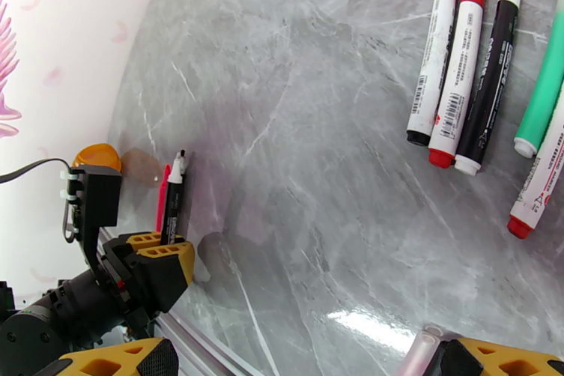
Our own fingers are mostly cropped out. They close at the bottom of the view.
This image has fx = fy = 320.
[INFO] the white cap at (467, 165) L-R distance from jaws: right: 8.0cm
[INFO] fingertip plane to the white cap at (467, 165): 8.4cm
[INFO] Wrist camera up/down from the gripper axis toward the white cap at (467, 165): up
